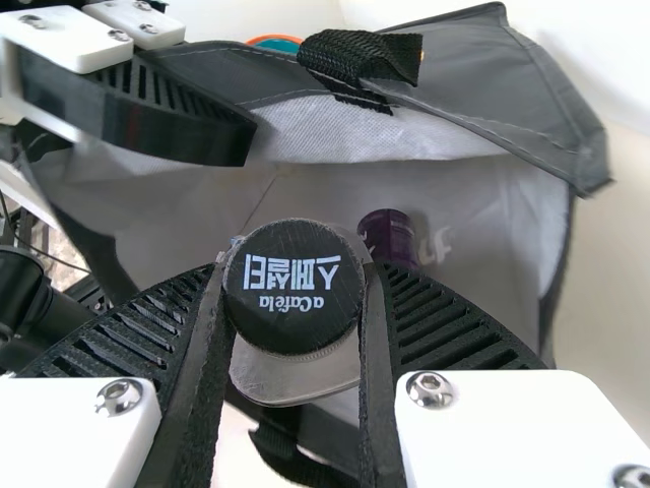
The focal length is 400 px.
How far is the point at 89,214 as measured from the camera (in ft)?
0.695

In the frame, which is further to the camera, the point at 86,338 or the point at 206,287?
the point at 206,287

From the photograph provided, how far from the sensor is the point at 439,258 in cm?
37.3

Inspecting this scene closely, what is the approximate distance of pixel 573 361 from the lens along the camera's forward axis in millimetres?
301

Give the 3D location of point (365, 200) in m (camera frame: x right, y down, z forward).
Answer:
(0.044, -0.048, 0.452)

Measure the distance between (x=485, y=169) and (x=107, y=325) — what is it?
423 millimetres

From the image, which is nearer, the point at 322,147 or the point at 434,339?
the point at 434,339

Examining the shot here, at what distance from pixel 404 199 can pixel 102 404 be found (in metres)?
0.401

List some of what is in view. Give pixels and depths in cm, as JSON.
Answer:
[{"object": "can", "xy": [386, 236], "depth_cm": 35.1}]

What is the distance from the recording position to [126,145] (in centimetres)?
16.0

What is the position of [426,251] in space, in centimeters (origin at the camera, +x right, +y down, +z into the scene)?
(9.6, 0.8, 38.1)

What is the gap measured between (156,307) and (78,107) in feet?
0.342

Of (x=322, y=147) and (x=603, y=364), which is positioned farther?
(x=603, y=364)

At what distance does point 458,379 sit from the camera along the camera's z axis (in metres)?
0.065

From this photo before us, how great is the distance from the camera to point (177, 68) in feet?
0.566

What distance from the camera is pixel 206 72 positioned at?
6.71 inches

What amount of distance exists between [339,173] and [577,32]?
0.931ft

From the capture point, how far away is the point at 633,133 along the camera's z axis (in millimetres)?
401
